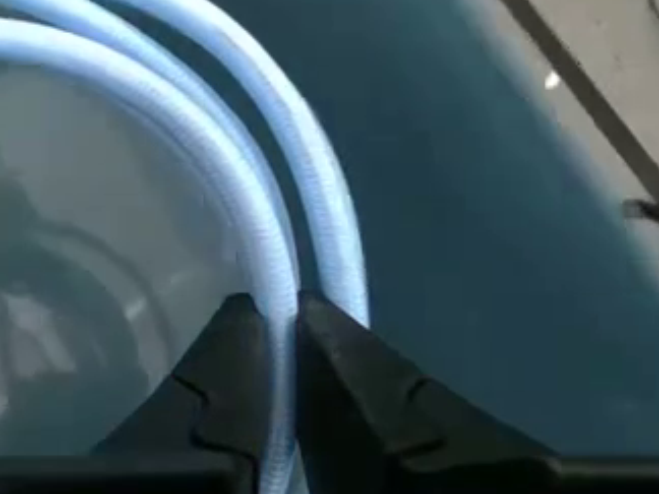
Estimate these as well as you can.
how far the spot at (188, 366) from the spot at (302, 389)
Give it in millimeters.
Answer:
roughly 19mm
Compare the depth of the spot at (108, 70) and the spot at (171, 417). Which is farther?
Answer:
the spot at (108, 70)
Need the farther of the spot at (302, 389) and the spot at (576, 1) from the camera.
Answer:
The farther one is the spot at (576, 1).
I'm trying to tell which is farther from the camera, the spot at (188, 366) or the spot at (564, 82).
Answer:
I think the spot at (564, 82).
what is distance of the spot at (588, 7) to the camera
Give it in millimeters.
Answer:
About 1467mm.
